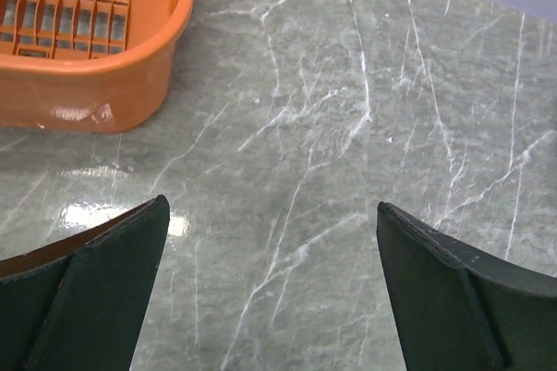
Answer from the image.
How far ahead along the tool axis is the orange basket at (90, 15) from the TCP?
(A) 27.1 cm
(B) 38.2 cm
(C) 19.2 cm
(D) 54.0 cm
(A) 27.1 cm
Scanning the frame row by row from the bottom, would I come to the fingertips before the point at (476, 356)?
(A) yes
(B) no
(B) no
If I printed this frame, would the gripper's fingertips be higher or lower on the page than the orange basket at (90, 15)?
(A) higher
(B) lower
(B) lower
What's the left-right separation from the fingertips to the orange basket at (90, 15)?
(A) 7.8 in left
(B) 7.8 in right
(A) 7.8 in left
